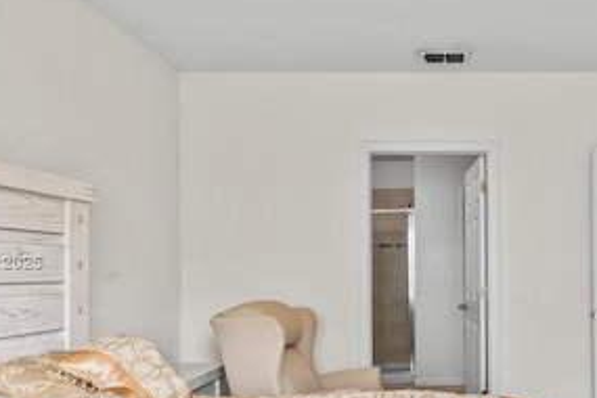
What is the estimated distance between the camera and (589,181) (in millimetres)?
3643

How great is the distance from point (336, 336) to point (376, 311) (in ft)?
7.31

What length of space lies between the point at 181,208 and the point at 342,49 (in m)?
1.48

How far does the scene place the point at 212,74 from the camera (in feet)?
14.0

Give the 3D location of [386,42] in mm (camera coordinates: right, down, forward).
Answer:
(516, -871, 3503)

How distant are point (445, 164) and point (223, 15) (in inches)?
125

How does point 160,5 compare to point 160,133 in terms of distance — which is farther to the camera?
point 160,133

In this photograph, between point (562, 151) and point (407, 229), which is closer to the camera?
point (562, 151)

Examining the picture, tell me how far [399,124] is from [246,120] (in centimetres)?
99

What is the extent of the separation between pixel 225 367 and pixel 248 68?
190 centimetres

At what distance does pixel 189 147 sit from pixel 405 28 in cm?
167

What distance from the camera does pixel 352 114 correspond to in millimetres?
4047

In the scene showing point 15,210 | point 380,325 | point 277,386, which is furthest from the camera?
point 380,325

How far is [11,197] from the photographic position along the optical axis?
255 cm

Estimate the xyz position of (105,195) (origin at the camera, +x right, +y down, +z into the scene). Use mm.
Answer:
(-919, 4, 3385)

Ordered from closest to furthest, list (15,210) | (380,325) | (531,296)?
(15,210) → (531,296) → (380,325)

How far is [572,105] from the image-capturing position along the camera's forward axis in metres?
3.74

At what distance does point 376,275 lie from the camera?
6.10m

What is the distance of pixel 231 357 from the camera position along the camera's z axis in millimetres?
3183

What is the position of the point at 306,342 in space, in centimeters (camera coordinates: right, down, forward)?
(6, 87, 366)

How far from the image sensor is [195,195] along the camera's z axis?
4222 mm

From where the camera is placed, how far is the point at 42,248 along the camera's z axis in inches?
106
